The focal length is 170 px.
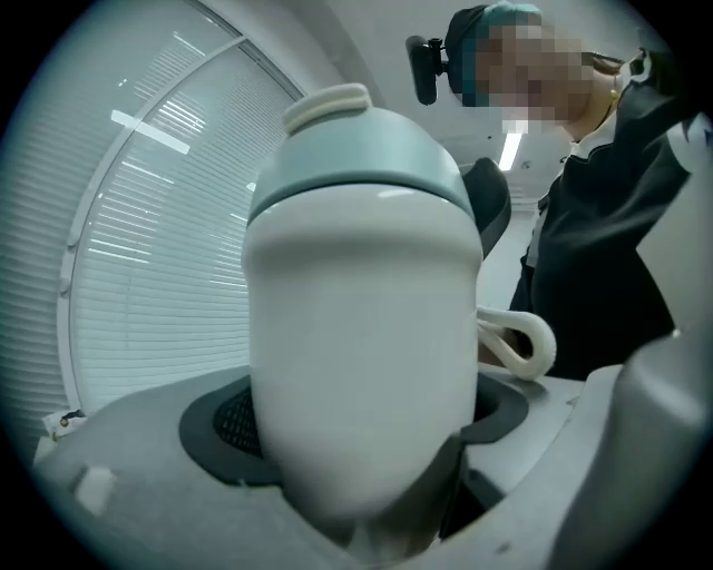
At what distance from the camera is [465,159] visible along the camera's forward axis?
2.034 meters

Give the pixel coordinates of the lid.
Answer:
[357, 167]

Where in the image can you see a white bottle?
(357, 367)

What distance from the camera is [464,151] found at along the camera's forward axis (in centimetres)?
189.6
